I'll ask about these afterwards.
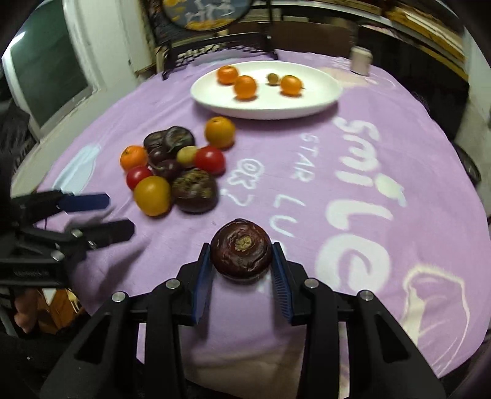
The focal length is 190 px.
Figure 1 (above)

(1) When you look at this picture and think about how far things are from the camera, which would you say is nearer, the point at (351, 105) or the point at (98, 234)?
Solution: The point at (98, 234).
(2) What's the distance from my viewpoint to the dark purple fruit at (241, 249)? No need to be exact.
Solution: About 0.11 m.
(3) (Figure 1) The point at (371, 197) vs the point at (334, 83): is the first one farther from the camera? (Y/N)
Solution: N.
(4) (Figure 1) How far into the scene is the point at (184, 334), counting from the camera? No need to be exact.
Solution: About 0.10 m.
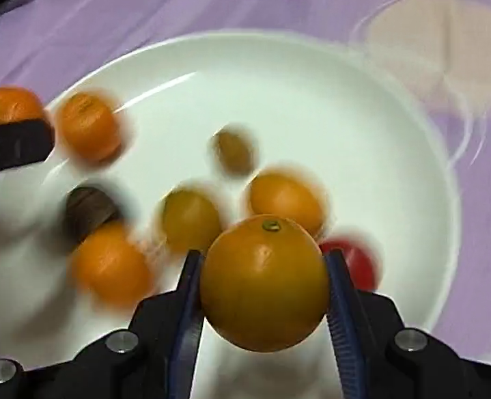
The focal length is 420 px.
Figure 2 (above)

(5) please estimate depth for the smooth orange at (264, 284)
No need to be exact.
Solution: About 0.11 m.
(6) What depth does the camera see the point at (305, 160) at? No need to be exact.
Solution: About 0.23 m.
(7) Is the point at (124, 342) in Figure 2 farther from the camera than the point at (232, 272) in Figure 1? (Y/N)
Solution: N.
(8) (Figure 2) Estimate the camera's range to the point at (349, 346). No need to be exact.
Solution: About 0.08 m.
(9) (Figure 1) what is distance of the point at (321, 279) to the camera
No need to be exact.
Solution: About 0.12 m.
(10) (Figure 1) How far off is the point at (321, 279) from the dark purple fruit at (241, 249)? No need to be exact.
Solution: About 0.06 m.
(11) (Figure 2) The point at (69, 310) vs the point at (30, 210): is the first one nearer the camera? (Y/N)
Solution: Y.
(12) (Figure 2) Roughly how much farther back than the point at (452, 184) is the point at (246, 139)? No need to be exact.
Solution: About 0.05 m.
